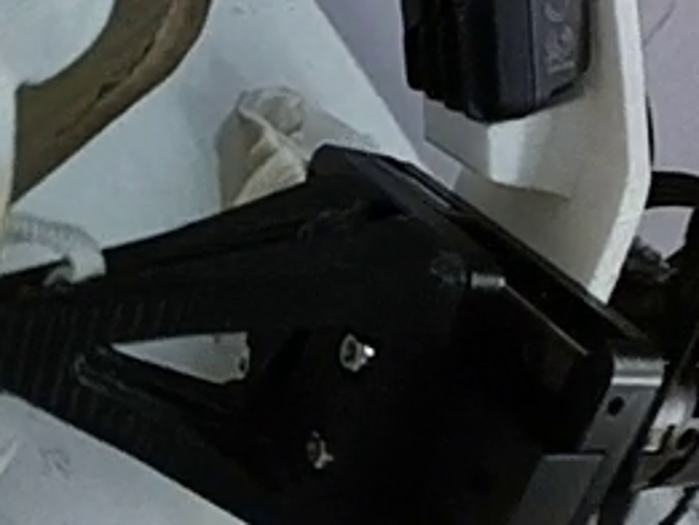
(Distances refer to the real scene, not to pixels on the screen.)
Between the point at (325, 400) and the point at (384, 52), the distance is 55 cm.
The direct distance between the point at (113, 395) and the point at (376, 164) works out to 8 cm.
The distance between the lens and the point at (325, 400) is 17 cm.
